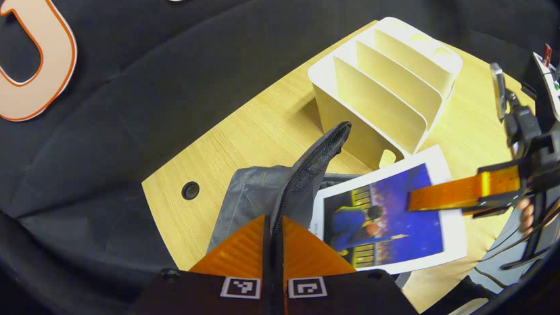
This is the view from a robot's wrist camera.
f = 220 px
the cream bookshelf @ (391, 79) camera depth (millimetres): 411
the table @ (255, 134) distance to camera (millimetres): 573
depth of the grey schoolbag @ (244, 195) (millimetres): 446
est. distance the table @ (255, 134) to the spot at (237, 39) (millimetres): 283
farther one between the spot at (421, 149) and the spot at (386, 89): spot at (421, 149)
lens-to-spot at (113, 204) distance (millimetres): 548
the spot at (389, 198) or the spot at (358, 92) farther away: spot at (358, 92)
